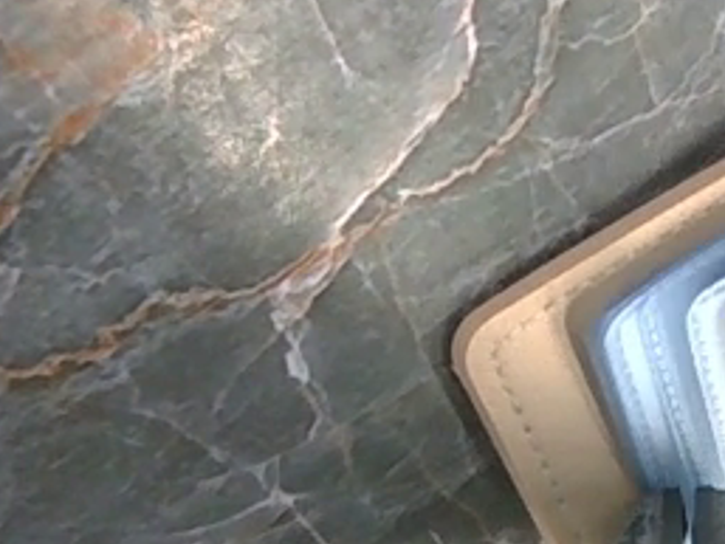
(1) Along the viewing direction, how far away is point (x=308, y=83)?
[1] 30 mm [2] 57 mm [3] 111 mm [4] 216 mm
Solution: 3
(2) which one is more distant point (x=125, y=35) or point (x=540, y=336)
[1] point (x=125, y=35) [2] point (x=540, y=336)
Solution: 2
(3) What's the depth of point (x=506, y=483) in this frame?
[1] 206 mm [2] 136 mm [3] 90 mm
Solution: 2
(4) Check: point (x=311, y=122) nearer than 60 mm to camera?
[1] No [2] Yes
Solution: 1
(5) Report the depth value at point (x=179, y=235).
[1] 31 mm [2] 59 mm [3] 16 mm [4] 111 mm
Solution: 4
